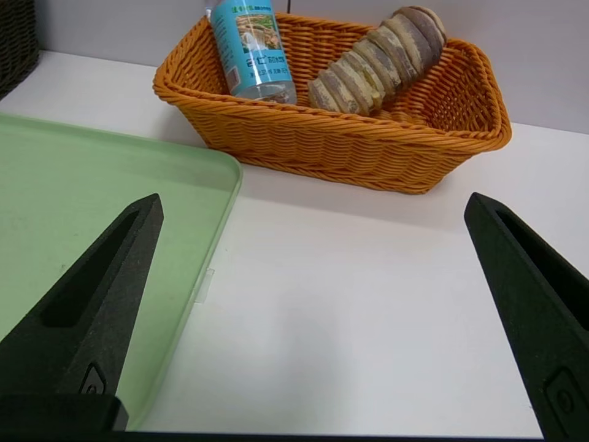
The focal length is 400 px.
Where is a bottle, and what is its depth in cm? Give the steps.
Position in the image: (243, 22)
Edge pixels: (221, 59), (281, 43)
Apparent span = √((281 - 221)² + (59 - 43)²) = 62 px
True span ≈ 5.9 cm
Depth = focal length × true span / apparent span = 400 × 5.9 / 62 = 38.1 cm
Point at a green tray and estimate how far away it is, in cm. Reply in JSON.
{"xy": [8, 188], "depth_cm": 35.5}
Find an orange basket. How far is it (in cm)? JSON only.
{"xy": [388, 151], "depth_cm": 32.6}
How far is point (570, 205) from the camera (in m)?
0.392
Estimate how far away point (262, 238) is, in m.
0.337
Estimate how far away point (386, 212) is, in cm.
36.9
